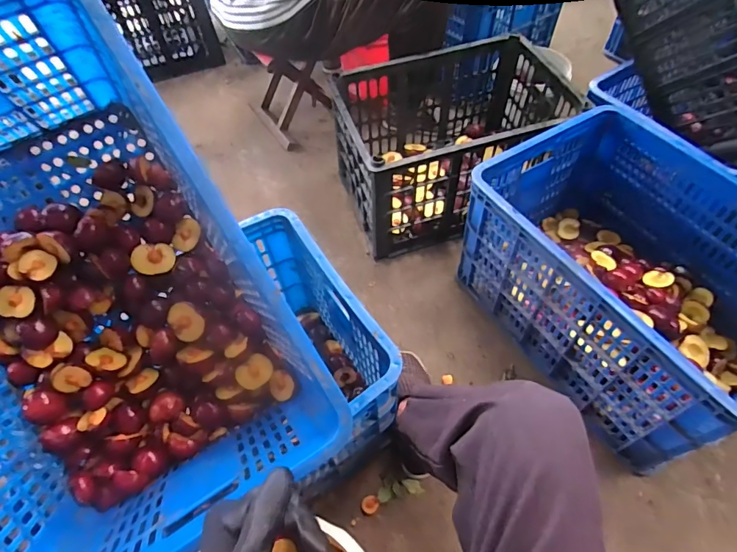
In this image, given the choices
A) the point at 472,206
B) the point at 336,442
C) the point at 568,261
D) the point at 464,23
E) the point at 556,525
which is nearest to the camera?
the point at 556,525

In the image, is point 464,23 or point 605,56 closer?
point 464,23

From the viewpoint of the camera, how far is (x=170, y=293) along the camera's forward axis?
69.4cm

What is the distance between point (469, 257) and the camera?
3.098 feet

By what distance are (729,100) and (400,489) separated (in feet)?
3.26

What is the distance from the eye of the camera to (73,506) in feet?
1.91

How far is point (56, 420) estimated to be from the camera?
60.1 cm

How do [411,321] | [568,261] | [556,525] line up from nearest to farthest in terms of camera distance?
1. [556,525]
2. [568,261]
3. [411,321]

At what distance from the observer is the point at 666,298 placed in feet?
2.71

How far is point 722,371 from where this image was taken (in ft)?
2.76

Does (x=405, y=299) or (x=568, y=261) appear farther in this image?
(x=405, y=299)

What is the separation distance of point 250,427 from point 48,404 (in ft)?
0.88

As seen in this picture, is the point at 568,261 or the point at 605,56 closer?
the point at 568,261

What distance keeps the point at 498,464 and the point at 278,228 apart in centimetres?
53.3

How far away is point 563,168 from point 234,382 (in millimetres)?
795

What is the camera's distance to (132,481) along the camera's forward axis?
59.5 centimetres

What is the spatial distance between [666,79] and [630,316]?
0.67m

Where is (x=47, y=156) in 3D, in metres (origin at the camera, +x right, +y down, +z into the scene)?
(-0.470, -0.175, 0.649)

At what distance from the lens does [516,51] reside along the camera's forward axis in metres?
1.10

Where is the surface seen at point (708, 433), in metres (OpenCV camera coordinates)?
(0.456, 0.211, 0.593)

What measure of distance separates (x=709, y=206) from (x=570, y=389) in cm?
42.0

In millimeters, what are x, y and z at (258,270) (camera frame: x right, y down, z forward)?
(-112, -6, 452)

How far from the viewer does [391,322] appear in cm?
104.4
